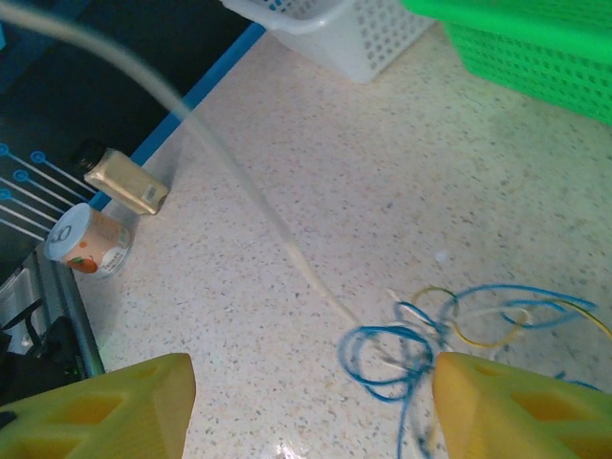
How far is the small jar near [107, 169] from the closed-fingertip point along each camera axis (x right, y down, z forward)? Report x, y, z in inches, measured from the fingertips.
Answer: (-8.8, -4.1, 12.6)
